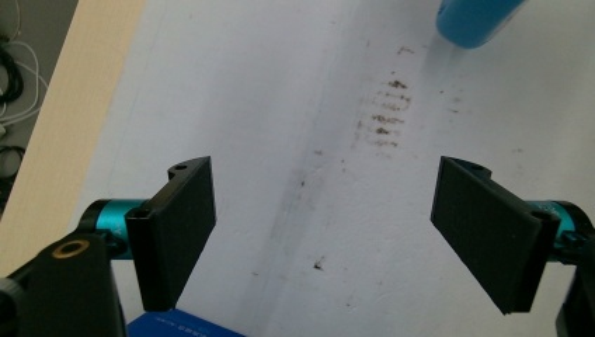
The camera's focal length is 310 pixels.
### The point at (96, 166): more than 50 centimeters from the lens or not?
no

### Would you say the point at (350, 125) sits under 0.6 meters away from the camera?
yes

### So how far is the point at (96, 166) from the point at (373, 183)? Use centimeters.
My estimate is 27.1 centimeters.

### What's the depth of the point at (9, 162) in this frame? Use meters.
Roughly 1.024 meters from the viewpoint.

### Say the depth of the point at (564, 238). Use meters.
Maybe 0.071 meters.

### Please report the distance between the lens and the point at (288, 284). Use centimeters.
About 27.7 centimeters from the camera.

